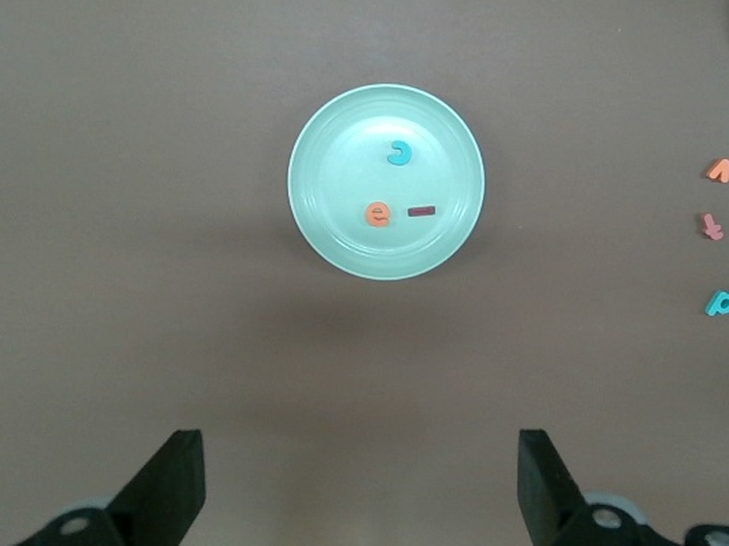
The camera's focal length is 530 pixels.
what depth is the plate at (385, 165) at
55.0 cm
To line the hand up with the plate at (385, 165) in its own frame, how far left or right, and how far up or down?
left: 0.3 cm / up: 10.4 cm
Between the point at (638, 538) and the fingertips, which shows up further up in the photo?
the fingertips
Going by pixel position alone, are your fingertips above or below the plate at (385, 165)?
below
